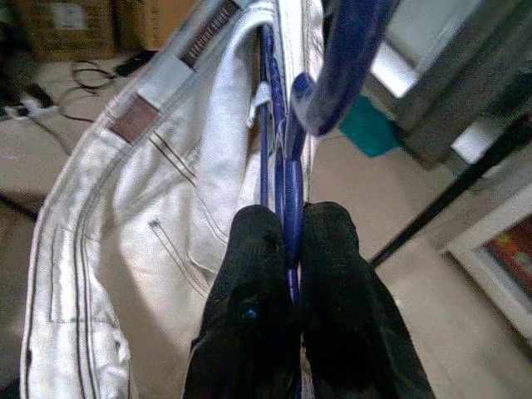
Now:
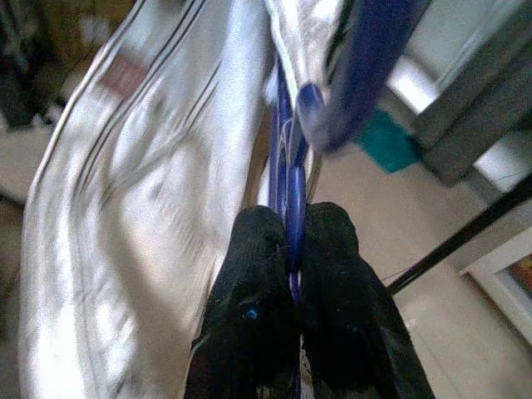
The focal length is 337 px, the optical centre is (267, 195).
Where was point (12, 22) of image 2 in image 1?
out of view
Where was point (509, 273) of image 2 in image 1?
[487, 250]
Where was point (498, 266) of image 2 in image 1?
[476, 243]
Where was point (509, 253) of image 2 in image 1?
[486, 230]
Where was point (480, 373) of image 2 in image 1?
[460, 346]
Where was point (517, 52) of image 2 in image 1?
[490, 34]
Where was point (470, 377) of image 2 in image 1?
[450, 350]
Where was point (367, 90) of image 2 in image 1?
on the gripper
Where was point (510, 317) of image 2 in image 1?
[488, 292]
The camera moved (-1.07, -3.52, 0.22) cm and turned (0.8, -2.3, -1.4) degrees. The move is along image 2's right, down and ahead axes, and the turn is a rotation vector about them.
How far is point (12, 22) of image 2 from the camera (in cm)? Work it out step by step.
Same point in image 1: out of view, so can't triangulate
Depth by eye: about 98.7 cm
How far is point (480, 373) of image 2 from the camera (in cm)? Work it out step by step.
Same point in image 1: (460, 346)
Lens distortion: small
Corrected for the turn = (460, 346) rotated by (-0.8, 2.3, 1.4) degrees = (476, 360)
Shift in y = 360 - 373 = -13 px
Pixels from centre = 360 - 195 = 165 px
Depth = (focal length * move down - pixels from centre * move ahead) / shift = (337 * (-3.52) - 165 * 0.22) / (-13) = (-1186.24 - 36.3) / (-13) = -1222.54 / (-13) = 94.0 cm
